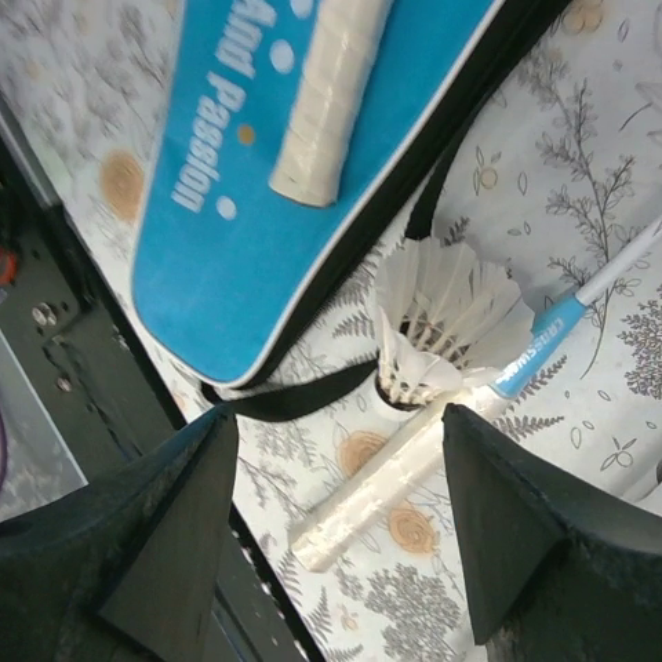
Looking at the gripper, is the blue cover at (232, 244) off to its left or its right? left
What left-right shift would put the TCP in line with the white feather shuttlecock? Give it in cm. 4.7 right
